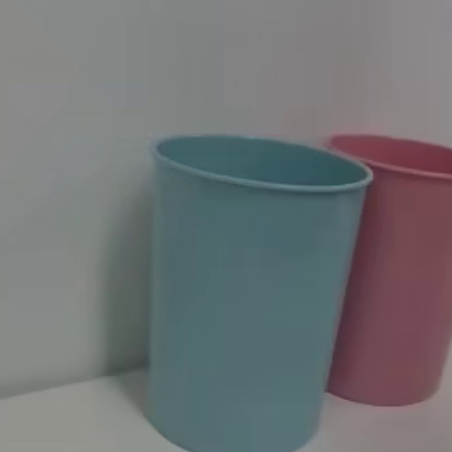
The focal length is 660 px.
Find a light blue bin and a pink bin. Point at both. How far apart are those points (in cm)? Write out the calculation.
Light blue bin: pixel (247, 285), depth ≈ 44.2 cm
Pink bin: pixel (422, 223), depth ≈ 54.0 cm
Difference across the image ≈ 14.6 cm
Depth difference = 54.0 - 44.2 = 9.8 cm
Distance = sqrt(difference across the image^2 + depth difference^2) = sqrt(14.6^2 + 9.8^2) = 17.6 cm
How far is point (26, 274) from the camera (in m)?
0.521
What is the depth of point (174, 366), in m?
0.490
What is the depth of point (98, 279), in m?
0.561
